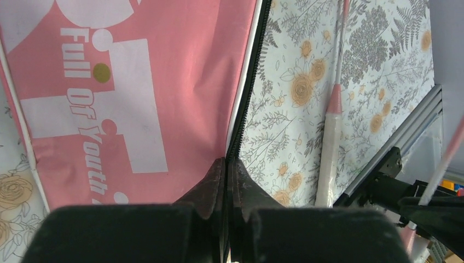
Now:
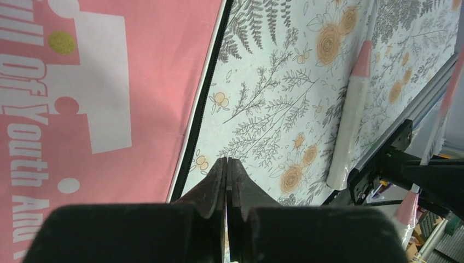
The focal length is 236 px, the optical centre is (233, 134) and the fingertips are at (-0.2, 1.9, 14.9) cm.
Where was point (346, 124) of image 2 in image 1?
[326, 154]
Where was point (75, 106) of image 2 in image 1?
[114, 127]
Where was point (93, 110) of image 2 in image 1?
[127, 131]
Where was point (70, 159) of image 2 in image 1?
[117, 172]
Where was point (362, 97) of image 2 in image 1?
[337, 131]
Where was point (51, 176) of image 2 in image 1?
[108, 188]
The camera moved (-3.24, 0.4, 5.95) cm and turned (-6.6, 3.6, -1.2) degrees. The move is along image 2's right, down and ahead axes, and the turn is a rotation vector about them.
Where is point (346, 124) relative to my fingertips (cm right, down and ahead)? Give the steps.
Same point in image 1: (326, 154)
Lens distortion: small
Without the rotation = (326, 154) rotated by (6.6, -3.6, 1.2) degrees = (309, 128)
Parallax in x = 309 − 346 = -37 px
Pixels from centre = 309 − 233 = 76 px
Depth = (focal length × move right − pixels from centre × move ahead) ÷ parallax = (236 × (-3.24) − 76 × 5.95) ÷ (-37) = (-764.64 − 452.2) ÷ (-37) = -1216.84 ÷ (-37) = 32.9 cm
Right of the camera ≈ 16.0 cm
Down from the camera ≈ -1.3 cm
From the fingertips = (right, down, depth) − fingertips = (16.0, -1.3, 32.9) − (-0.2, 1.9, 14.9) = (16.2, -3.2, 18.0) cm
Would the fingertips close on that exact spot? no
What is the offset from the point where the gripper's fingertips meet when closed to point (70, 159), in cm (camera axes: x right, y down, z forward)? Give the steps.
Same point in image 1: (117, 172)
Lens distortion: too large to triangulate
Estimated depth ≈ 14.6 cm
Right of the camera = (x − centre x) × depth ÷ focal length = (70 − 233) × 14.6 ÷ 236 = -10.1 cm
Down from the camera = (y − centre y) × depth ÷ focal length = (159 − 134) × 14.6 ÷ 236 = 1.5 cm
From the fingertips = (right, down, depth) − fingertips = (-10.1, 1.5, 14.6) − (-0.2, 1.9, 14.9) = (-9.9, -0.4, -0.3) cm
Would the fingertips close on that exact spot? no
